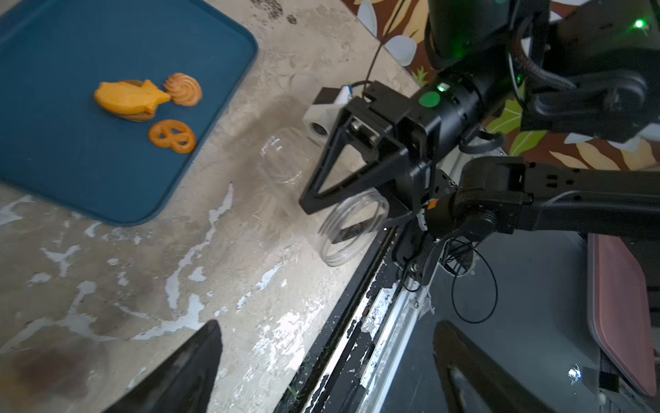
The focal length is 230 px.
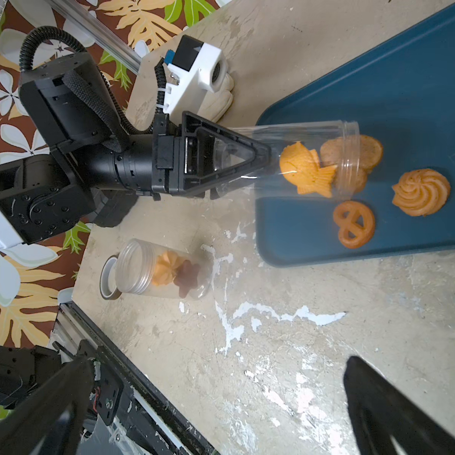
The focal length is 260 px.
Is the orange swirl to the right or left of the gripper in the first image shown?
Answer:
left
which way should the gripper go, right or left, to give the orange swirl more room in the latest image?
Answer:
left
